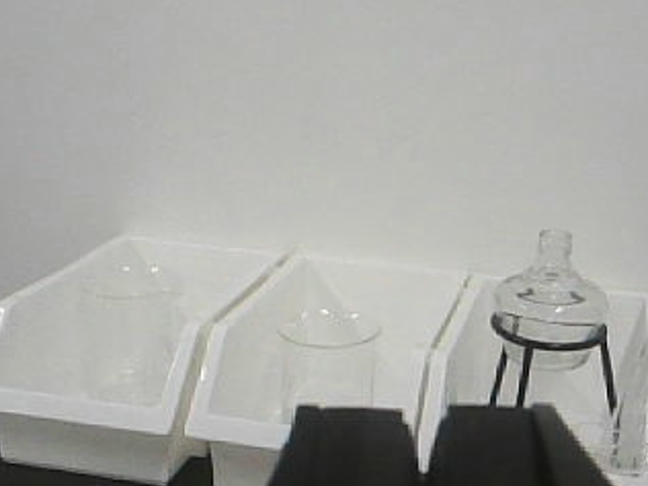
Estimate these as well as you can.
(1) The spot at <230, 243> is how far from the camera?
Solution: around 0.902 metres
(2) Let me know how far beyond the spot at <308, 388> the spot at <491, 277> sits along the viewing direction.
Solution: around 0.131 metres
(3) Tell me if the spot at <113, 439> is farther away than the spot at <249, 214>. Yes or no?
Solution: no
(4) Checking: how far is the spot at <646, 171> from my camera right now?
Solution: around 0.780 metres
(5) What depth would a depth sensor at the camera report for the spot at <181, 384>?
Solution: around 0.701 metres
